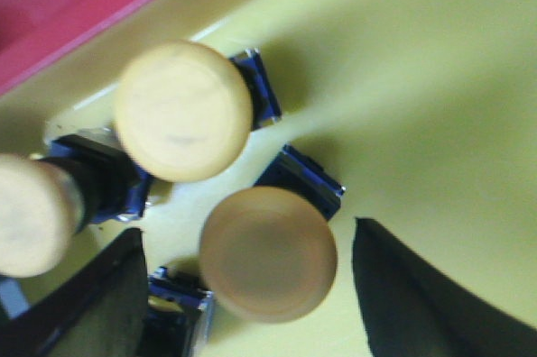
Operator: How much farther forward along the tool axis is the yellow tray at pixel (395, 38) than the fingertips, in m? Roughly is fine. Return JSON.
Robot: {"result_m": 0.08}
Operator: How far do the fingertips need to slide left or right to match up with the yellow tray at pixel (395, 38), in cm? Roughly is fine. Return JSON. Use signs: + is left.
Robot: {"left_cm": -6}
